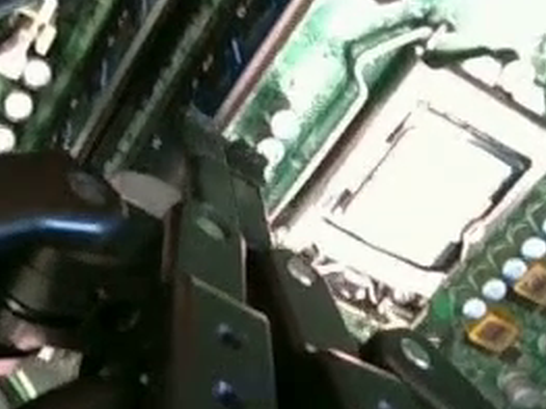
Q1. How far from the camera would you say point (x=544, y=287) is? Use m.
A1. 0.227 m

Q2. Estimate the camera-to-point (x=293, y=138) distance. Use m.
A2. 0.195 m

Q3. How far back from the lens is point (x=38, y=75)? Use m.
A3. 0.168 m

